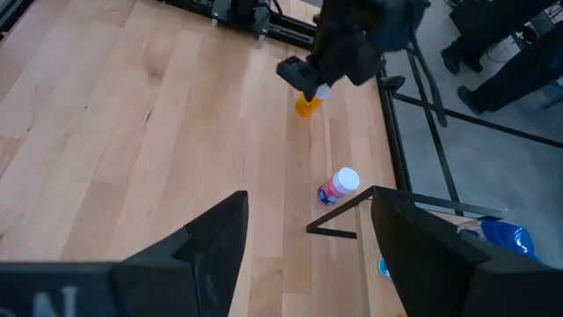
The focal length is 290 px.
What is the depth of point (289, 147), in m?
0.53
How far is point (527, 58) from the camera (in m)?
2.04
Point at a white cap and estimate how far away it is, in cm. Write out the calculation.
Pixel: (347, 179)
Edge pixels: (336, 189), (355, 173)
Apparent span = √((355 - 336)² + (189 - 173)²) = 25 px
Physical span ≈ 3.8 cm
Distance = focal length · physical span / apparent span = 290 · 3.8 / 25 = 44.1 cm
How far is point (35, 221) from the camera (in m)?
0.34
